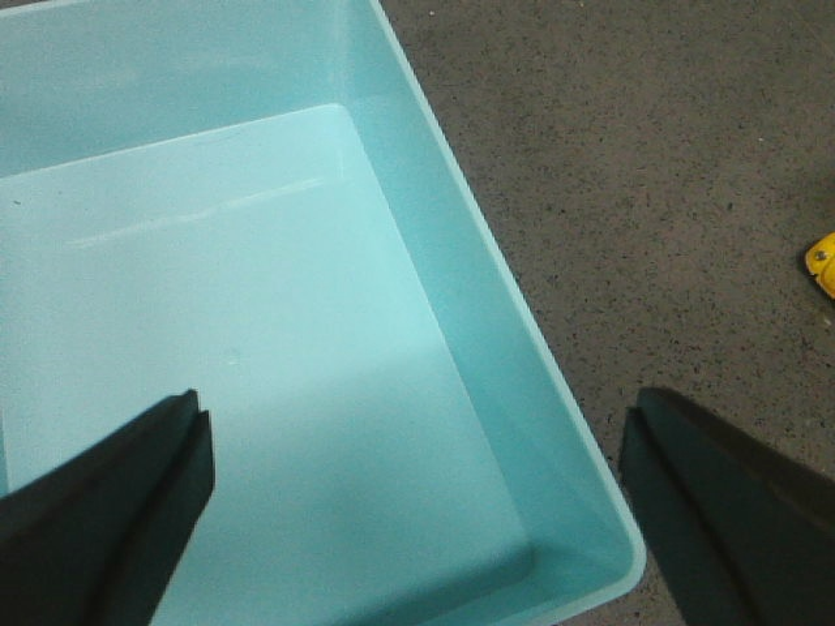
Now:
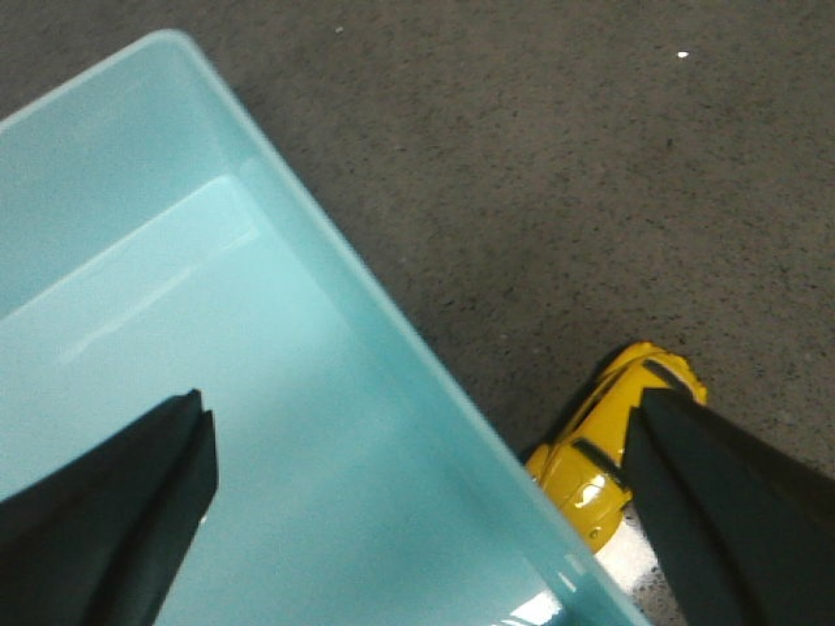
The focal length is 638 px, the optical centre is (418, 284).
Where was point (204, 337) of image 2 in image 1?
[270, 224]
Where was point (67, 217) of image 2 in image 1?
[198, 81]
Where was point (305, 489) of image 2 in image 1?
[315, 375]
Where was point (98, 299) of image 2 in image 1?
[191, 164]
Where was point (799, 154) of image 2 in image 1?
out of view
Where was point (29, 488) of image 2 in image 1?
on the gripper
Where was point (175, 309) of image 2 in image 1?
[253, 194]
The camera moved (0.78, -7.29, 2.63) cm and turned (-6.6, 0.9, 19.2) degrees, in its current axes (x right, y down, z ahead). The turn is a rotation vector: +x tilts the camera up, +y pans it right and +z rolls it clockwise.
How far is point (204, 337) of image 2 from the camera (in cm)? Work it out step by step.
In image 1: (270, 224)
Lens distortion: small
With the camera's turn undone = (270, 224) rotated by (6.6, -0.9, -19.2) degrees = (234, 205)
Shift in y = 205 − 337 = -132 px
Pixels from centre = 205 − 284 = -79 px
Depth = (focal length × move down − pixels from centre × move ahead) ÷ shift = (638 × (-7.29) − (-79) × 2.63) ÷ (-132) = (-4651.02 − (-207.77)) ÷ (-132) = -4443.25 ÷ (-132) = 33.7 cm
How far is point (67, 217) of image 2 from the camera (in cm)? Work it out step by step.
In image 1: (198, 81)
Lens distortion: small
With the camera's turn undone = (198, 81) rotated by (6.6, -0.9, -19.2) degrees = (109, 87)
Shift in y = 87 − 217 = -130 px
Pixels from centre = 87 − 284 = -197 px
Depth = (focal length × move down − pixels from centre × move ahead) ÷ shift = (638 × (-7.29) − (-197) × 2.63) ÷ (-130) = (-4651.02 − (-518.11)) ÷ (-130) = -4132.91 ÷ (-130) = 31.8 cm
